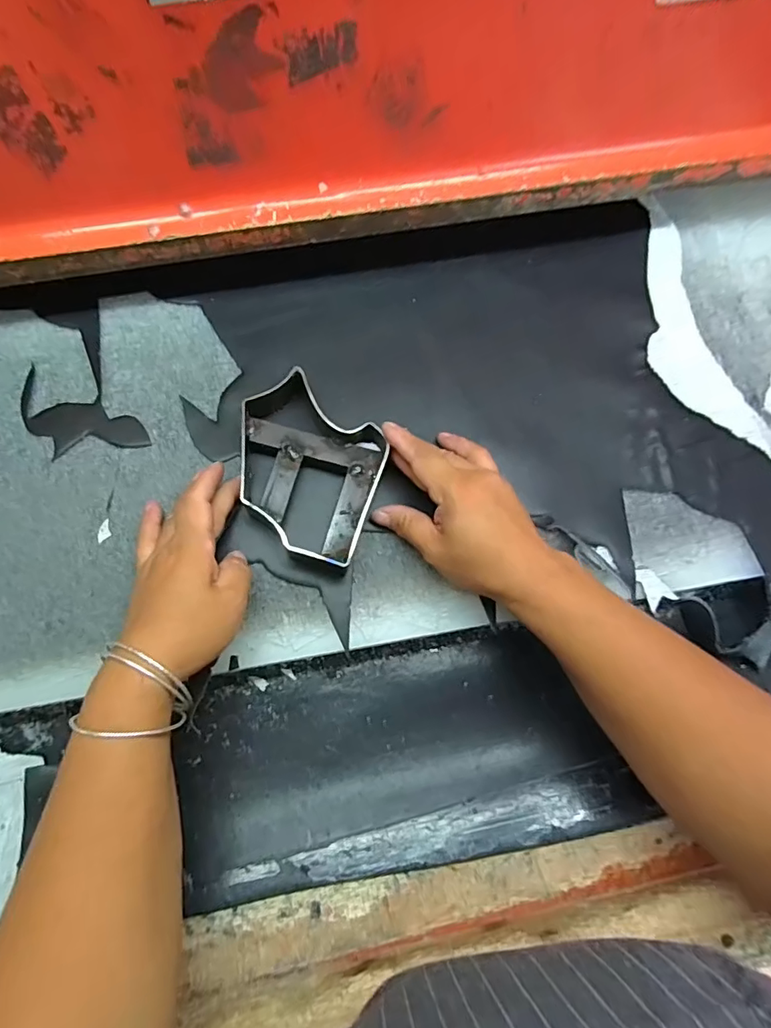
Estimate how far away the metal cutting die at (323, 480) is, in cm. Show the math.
Edge pixels: (301, 368), (301, 557)
Real size: about 14.4 cm
Apparent size = 557 - 368 = 189 px
Focal length: about 500 px
Depth = focal length * real size / apparent size = 500 * 14.4 / 189 = 38.1 cm
